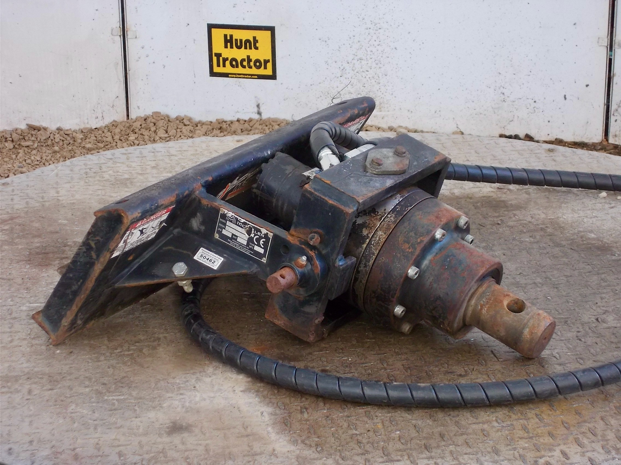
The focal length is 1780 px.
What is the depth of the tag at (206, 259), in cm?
248.7
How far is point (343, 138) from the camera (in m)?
2.595
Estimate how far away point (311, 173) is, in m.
2.546
